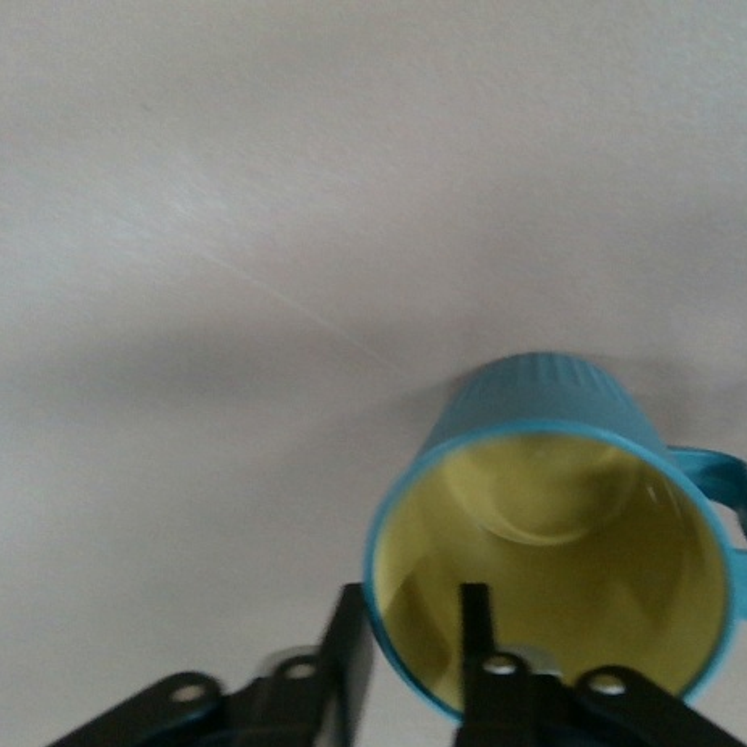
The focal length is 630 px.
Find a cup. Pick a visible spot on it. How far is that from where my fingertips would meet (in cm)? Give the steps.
Where the fingertips would meet: at (414, 617), depth ≈ 16.4 cm
Cup: at (542, 492), depth ≈ 22.3 cm
Ahead = object depth - fingertip depth = 22.3 - 16.4 = 5.9 cm
Right of the fingertips ≈ 4.2 cm
Down from the fingertips ≈ -2.3 cm
Straight-line distance = sqrt(ahead^2 + right^2 + down^2) = sqrt(5.9^2 + 4.2^2 + (-2.3)^2) = 7.6 cm
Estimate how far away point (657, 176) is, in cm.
19.9
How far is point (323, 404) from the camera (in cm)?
23.9
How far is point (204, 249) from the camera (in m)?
0.228
